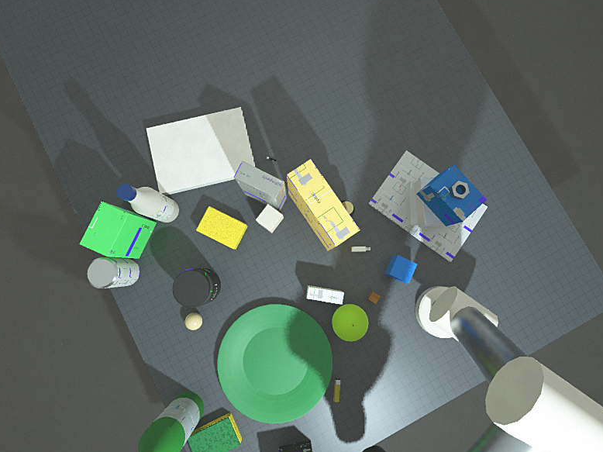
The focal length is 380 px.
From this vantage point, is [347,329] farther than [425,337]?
No

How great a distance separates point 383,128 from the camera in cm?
96.8

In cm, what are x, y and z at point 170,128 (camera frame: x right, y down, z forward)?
(-32.5, -24.3, 93.3)

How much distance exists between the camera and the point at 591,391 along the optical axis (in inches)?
67.53

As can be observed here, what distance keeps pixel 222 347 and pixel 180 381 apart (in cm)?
13.3

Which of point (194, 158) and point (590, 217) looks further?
point (590, 217)

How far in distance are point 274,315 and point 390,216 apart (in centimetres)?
37.3

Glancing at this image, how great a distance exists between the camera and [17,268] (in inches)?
68.50

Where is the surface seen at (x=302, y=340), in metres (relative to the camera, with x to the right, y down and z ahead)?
(0.003, 0.275, 0.901)

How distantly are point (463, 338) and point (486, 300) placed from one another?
0.31 metres

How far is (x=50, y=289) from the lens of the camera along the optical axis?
173.1 centimetres

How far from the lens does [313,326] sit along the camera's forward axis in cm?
89.1

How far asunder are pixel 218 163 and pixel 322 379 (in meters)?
0.58

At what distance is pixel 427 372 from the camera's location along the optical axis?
35.47 inches

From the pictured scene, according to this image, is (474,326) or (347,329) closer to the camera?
(474,326)

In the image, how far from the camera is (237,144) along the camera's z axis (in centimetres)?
93.1

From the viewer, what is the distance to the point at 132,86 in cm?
97.0

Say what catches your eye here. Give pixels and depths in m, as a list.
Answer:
- cube (401, 269): 0.878 m
- box (320, 205): 0.742 m
- jar (196, 287): 0.800 m
